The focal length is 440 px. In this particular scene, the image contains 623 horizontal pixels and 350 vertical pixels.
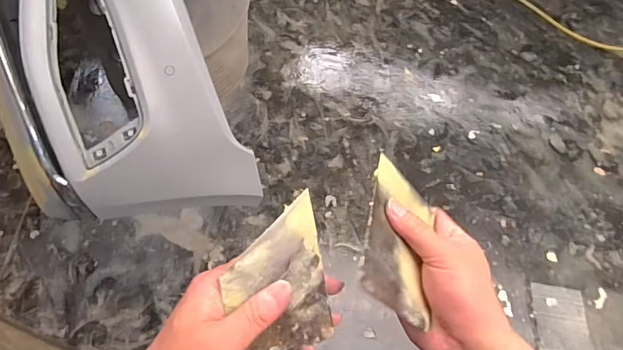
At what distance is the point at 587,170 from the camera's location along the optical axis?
1737 mm

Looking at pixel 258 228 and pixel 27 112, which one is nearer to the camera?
pixel 27 112

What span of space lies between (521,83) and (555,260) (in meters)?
0.72

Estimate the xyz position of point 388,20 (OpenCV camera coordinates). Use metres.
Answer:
(0.340, -0.688, 1.912)

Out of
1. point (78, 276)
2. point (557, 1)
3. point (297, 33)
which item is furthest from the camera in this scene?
point (557, 1)

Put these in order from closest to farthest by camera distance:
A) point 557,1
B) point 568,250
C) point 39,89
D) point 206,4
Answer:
point 39,89, point 206,4, point 568,250, point 557,1

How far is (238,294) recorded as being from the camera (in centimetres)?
30.2

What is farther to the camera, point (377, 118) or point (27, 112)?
point (377, 118)

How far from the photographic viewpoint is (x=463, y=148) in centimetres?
169.2

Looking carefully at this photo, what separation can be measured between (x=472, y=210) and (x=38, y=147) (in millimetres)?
1369

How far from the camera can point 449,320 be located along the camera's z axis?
13.01 inches

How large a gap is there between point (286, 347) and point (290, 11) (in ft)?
5.85

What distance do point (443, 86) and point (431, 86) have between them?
52 millimetres

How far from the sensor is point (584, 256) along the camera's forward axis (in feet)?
5.29

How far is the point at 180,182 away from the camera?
1040mm

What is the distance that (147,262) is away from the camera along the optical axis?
1403mm

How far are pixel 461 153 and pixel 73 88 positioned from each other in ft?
4.92

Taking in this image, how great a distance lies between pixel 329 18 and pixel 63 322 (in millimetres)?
1509

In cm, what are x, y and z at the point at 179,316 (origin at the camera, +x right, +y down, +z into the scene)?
(-8.6, 9.0, 28.6)

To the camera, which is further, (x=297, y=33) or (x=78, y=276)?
(x=297, y=33)

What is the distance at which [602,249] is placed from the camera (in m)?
1.63

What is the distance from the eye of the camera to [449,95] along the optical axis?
70.13 inches

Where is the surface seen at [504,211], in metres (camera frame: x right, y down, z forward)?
(0.680, 0.123, 1.616)
